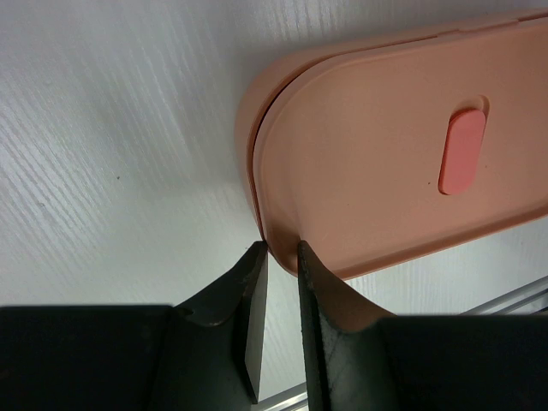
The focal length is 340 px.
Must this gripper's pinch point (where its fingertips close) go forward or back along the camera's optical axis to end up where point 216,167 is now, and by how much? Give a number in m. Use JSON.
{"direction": "forward", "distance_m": 0.020}

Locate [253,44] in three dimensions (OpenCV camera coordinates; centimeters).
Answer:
(-1.1, -7.2, 14.7)

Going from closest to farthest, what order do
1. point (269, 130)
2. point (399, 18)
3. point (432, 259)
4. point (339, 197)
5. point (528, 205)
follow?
point (269, 130)
point (339, 197)
point (399, 18)
point (528, 205)
point (432, 259)

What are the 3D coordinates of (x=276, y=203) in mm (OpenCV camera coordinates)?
(-1, -1, 130)

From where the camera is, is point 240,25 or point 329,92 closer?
point 329,92

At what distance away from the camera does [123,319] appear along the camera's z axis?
3.3 centimetres

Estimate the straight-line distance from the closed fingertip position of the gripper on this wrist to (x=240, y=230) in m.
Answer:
0.047

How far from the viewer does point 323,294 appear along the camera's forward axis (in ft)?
0.283

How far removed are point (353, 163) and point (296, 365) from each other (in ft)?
0.647

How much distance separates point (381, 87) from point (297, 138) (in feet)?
0.115

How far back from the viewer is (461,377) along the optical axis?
2.9cm

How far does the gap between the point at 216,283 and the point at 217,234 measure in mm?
93

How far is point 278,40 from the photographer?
0.490ft

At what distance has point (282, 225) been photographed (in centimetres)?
13.6

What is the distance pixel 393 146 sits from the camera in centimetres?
13.4

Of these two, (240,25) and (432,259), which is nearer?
(240,25)

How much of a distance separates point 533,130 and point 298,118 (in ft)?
0.389

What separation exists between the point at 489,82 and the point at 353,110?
6.0 cm

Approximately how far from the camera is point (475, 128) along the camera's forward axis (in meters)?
0.141

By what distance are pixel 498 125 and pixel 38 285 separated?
234 millimetres

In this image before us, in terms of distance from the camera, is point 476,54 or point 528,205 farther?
point 528,205

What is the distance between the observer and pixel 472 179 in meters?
0.156

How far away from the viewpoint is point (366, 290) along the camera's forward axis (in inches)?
9.70

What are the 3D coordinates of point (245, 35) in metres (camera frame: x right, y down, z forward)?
(-0.014, -0.074, 0.145)

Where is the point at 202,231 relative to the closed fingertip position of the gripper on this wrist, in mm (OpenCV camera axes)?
(-43, -5, 35)

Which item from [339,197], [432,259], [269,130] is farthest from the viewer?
[432,259]

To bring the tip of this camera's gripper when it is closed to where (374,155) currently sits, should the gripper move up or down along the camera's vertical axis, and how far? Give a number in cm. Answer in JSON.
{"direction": "up", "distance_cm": 3.9}
